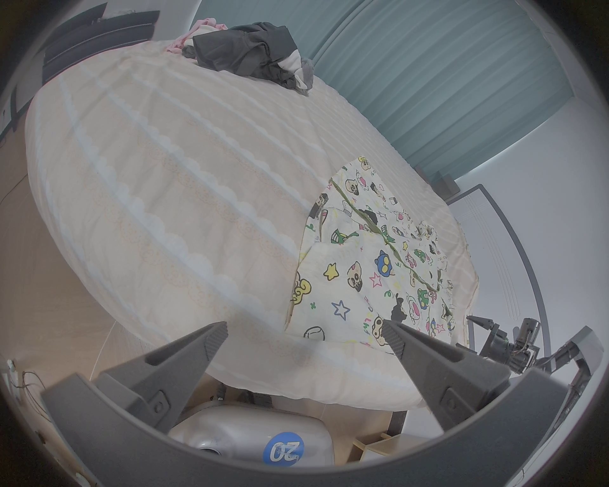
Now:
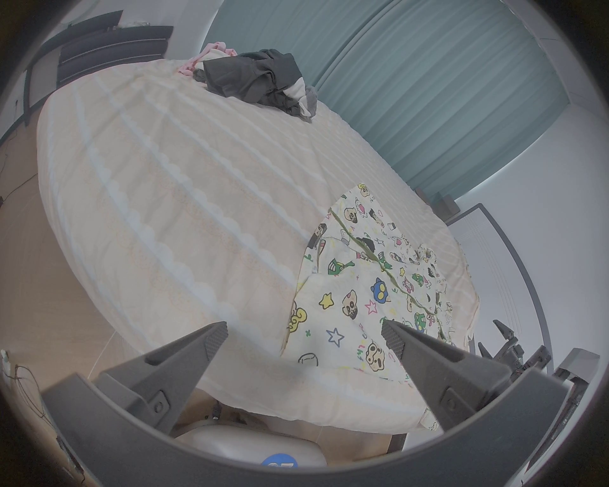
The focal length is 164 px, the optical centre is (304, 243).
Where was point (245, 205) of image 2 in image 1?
[241, 173]
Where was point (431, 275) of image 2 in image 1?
[432, 252]
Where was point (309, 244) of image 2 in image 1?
[311, 214]
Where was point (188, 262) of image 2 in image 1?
[181, 233]
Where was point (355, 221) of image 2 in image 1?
[356, 193]
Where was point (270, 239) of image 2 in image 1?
[269, 208]
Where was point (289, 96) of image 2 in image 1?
[284, 68]
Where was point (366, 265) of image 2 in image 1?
[370, 237]
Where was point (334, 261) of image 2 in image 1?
[337, 231]
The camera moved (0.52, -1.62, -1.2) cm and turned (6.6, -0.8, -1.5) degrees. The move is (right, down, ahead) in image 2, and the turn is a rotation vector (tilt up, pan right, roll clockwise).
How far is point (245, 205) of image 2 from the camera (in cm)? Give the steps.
Match in image 1: (241, 173)
Lens distortion: too large to triangulate
Estimated depth ≈ 21.3 cm
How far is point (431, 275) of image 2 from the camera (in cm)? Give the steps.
Match in image 1: (432, 252)
Lens distortion: too large to triangulate
Estimated depth ≈ 46.7 cm
